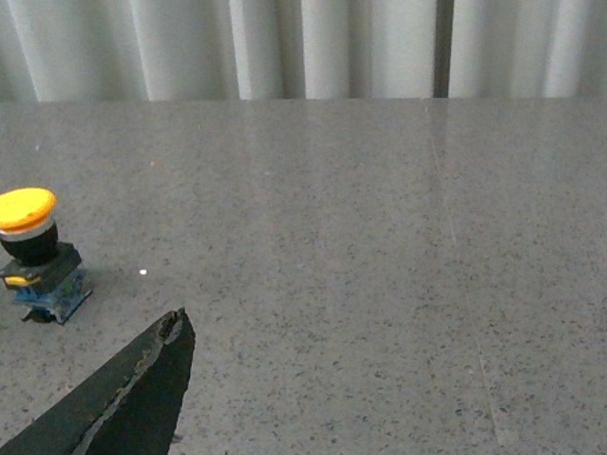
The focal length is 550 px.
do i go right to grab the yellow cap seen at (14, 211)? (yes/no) No.
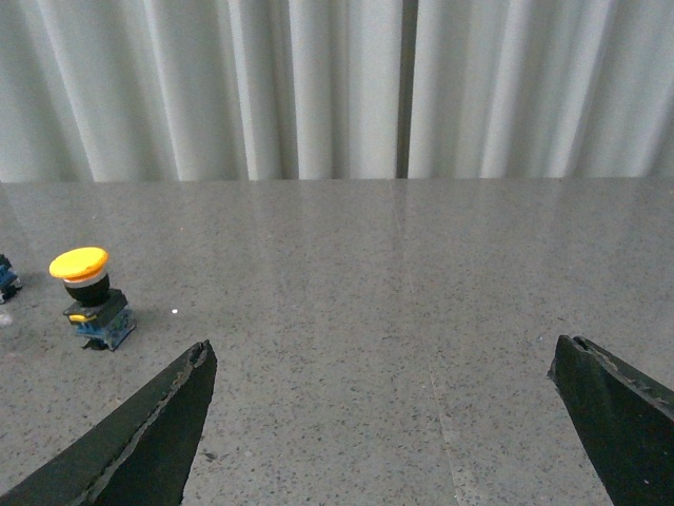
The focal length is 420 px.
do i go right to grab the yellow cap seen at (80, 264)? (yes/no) No.
